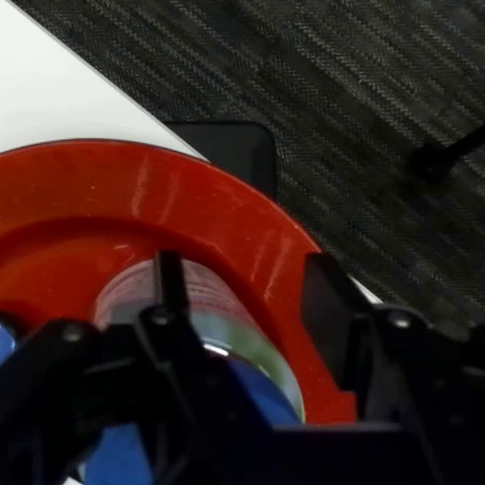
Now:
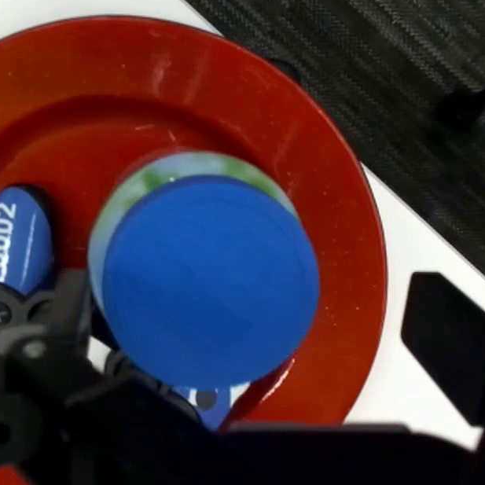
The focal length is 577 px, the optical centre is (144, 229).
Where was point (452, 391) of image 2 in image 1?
on the gripper
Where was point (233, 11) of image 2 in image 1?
[203, 77]
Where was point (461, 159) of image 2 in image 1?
[438, 210]
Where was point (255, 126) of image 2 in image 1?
[230, 242]
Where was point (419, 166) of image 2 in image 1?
[397, 218]
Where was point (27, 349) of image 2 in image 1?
on the gripper
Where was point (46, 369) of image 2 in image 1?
on the gripper
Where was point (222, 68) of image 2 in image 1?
[193, 187]
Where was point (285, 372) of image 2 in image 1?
out of view
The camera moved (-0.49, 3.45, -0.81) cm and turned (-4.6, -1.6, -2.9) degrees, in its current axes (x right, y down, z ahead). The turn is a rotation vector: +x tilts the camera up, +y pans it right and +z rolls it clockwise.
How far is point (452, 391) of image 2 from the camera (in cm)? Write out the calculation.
In image 1: it moves with the camera, so can't triangulate
Depth ~ 13.7 cm
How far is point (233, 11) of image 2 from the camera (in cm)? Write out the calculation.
In image 1: (203, 77)
Lens distortion: small
With the camera's turn undone = (203, 77) rotated by (4.6, 1.6, 2.9) degrees = (230, 29)
Shift in y = 29 - 11 = 18 px
Pixels from centre = 29 - 229 = -200 px
Depth = (focal length * move down - pixels from centre * move ahead) / shift = (577 * 3.45 - (-200) * (-0.81)) / 18 = (1990.65 - 162) / 18 = 1828.65 / 18 = 101.6 cm
